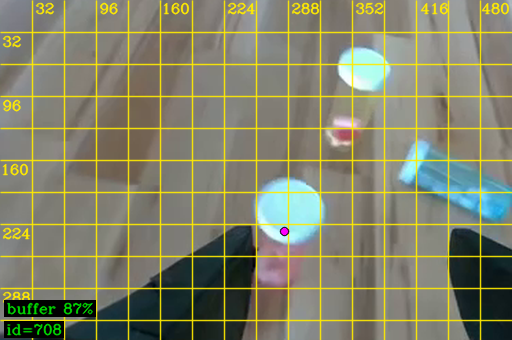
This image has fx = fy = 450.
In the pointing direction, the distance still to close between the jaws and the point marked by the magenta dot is 5.7 centimetres.
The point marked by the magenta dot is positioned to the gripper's left.
